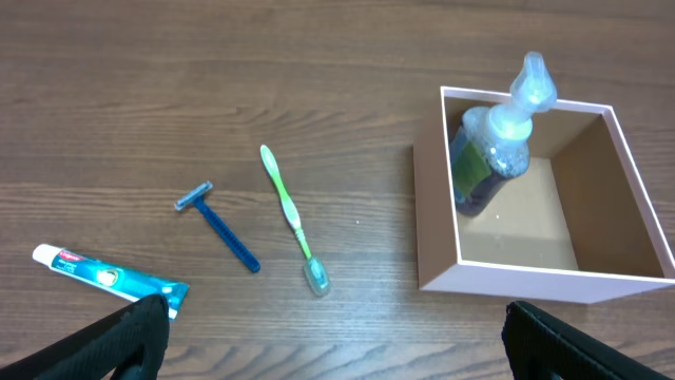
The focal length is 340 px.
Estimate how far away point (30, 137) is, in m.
0.396
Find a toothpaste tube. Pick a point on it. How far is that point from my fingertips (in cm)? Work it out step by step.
Where the fingertips would meet: pixel (335, 312), depth: about 9.5 cm
Toothpaste tube: pixel (130, 284), depth: about 31.5 cm
Ahead = object depth - fingertip depth = 31.5 - 9.5 = 22.0 cm
Right of the fingertips: about -19.2 cm
Down from the fingertips: about 5.3 cm
Distance = sqrt(ahead^2 + right^2 + down^2) = sqrt(22.0^2 + (-19.2)^2 + 5.3^2) = 29.7 cm
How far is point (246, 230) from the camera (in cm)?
36.6
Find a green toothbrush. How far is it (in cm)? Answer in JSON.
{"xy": [314, 270], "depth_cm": 33.1}
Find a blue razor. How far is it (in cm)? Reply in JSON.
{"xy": [193, 198], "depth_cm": 36.3}
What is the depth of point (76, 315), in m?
0.314
